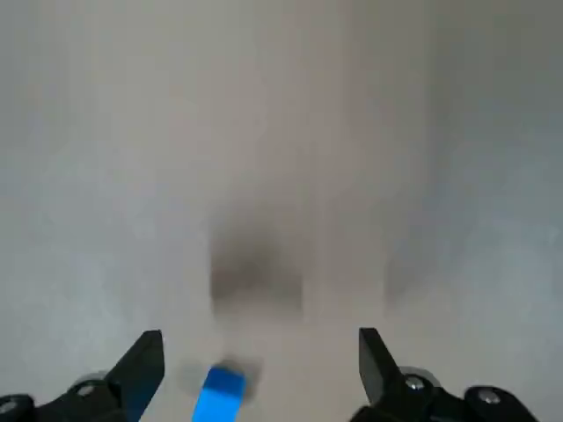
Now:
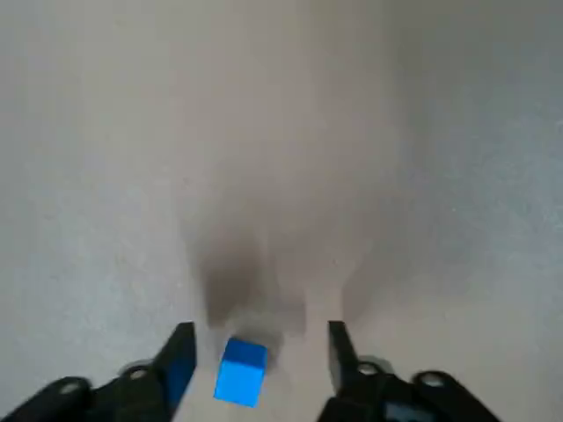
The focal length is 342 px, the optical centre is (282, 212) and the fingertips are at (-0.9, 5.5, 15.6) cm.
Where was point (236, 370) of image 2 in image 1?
[214, 398]
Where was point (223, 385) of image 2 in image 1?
[201, 413]
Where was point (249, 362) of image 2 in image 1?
[227, 391]
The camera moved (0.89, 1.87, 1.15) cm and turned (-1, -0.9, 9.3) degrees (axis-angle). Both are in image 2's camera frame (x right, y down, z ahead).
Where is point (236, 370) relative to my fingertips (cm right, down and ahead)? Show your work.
Same point in image 1: (214, 398)
Lens distortion: small
Without the rotation = (214, 398) rotated by (1, 0.9, -9.3) degrees = (250, 398)
Shift in y = 398 - 370 = 28 px
Pixels from centre = 398 - 212 = 186 px
Depth = (focal length × move down - pixels from centre × move ahead) / shift = (342 × 1.87 - 186 × 1.15) / 28 = (639.54 - 213.9) / 28 = 425.64 / 28 = 15.2 cm
Right of the camera = (x - centre x) × depth / focal length = (236 - 282) × 15.2 / 342 = -2.0 cm
Down from the camera = (y - centre y) × depth / focal length = (370 - 212) × 15.2 / 342 = 7.0 cm
Offset = (right, down, depth) - fingertips = (-2.0, 7.0, 15.2) - (-0.9, 5.5, 15.6) = (-1.1, 1.5, -0.4) cm
If I closed now, would that point be between the fingertips? maybe
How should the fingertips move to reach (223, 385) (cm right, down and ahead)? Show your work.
Same point in image 1: (201, 413)
Lens distortion: small
Without the rotation = (201, 413) rotated by (1, 0.9, -9.3) degrees = (240, 414)
Shift in y = 414 - 385 = 29 px
Pixels from centre = 414 - 212 = 202 px
Depth = (focal length × move down - pixels from centre × move ahead) / shift = (342 × 1.87 - 202 × 1.15) / 29 = (639.54 - 232.3) / 29 = 407.24 / 29 = 14.0 cm
Right of the camera = (x - centre x) × depth / focal length = (223 - 282) × 14.0 / 342 = -2.4 cm
Down from the camera = (y - centre y) × depth / focal length = (385 - 212) × 14.0 / 342 = 7.1 cm
Offset = (right, down, depth) - fingertips = (-2.4, 7.1, 14.0) - (-0.9, 5.5, 15.6) = (-1.5, 1.6, -1.6) cm
If I closed now, would that point be between the fingertips? maybe
